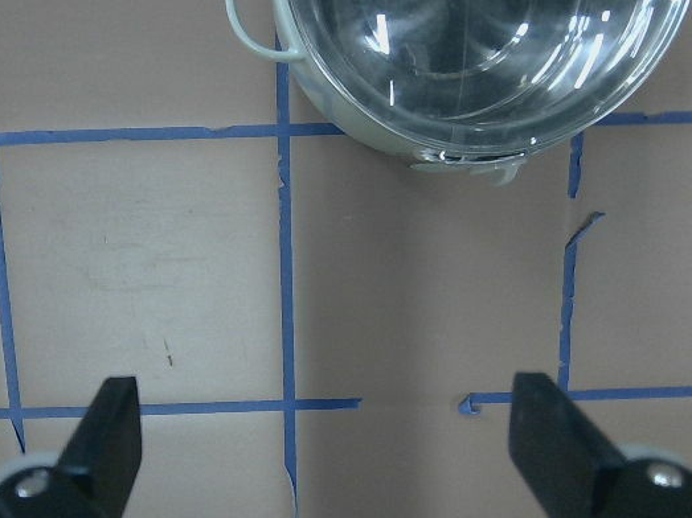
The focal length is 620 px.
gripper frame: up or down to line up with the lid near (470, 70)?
In the tool frame, the vertical direction toward the lid near (470, 70) is up.

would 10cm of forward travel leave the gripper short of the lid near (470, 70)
Yes.

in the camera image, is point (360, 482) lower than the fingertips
Yes.

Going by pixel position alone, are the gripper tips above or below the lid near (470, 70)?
In the image, the gripper tips are below the lid near (470, 70).

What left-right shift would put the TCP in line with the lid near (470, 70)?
11.8cm to the right to line up with the lid near (470, 70).

